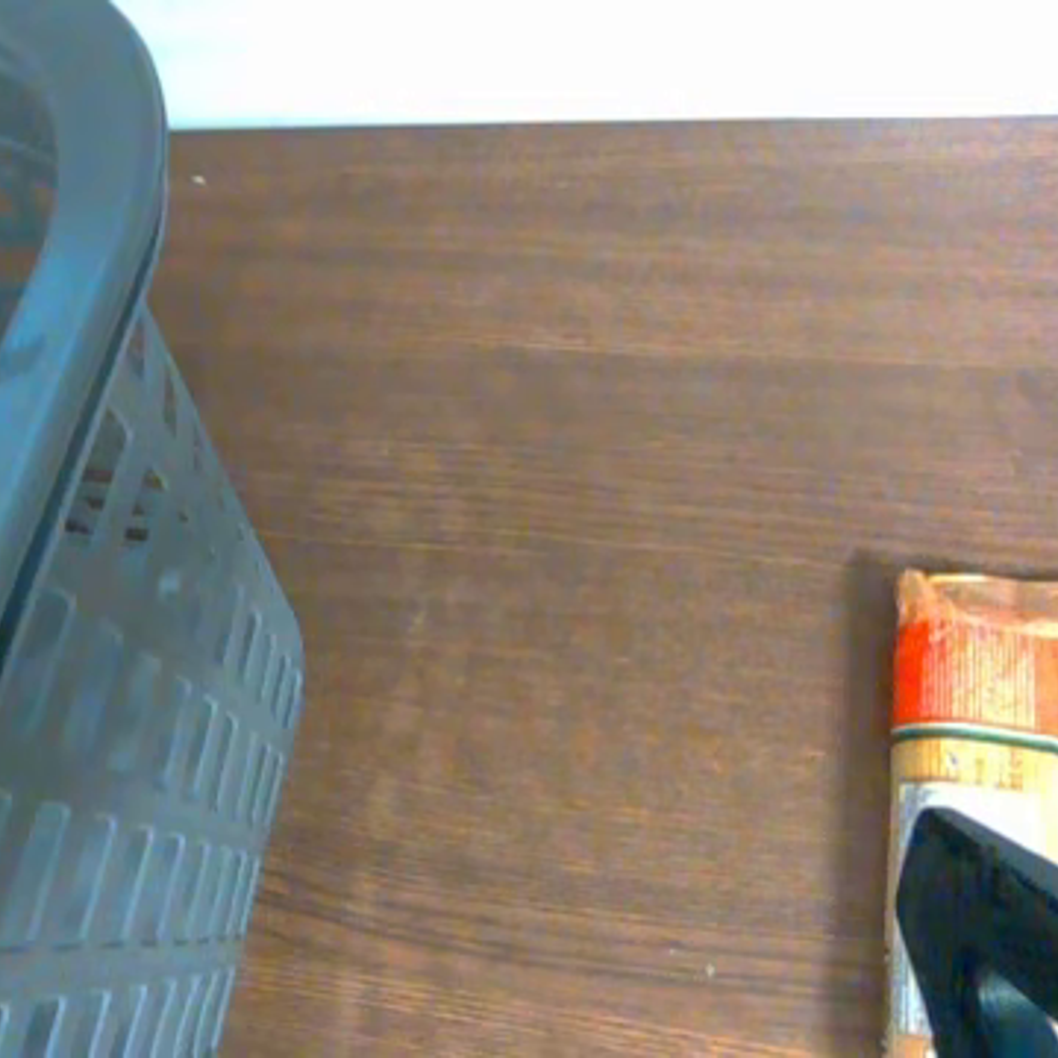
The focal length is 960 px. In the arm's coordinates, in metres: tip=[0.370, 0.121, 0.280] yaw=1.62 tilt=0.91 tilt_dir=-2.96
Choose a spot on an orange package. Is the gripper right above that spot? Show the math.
Orange package: pixel (1033, 671)
Going straight down, the gripper lands at: (567, 950)
Offset right in the picture ≈ 0.171 m
Offset up in the picture ≈ 0.089 m
Picture right, in the arm's axes = (cos(yaw), sin(yaw)) = (cos(1.62), sin(1.62)) = (-0.049, 0.999)
Picture up, in the arm's axes = (-sin(yaw), cos(yaw)) = (-0.999, -0.049)
Move = offset right × picture right + offset up × picture up = 0.171 × (-0.049, 0.999) + 0.089 × (-0.999, -0.049) = (-0.097, 0.166) m
New position = tip + move = (0.370, 0.121) + (-0.097, 0.166) = (0.273, 0.287) m
Distance to move = √((-0.097)² + 0.166²) = 0.192 m
Lined up (within 0.02 m)? 0.192 ≥ 0.02, so no
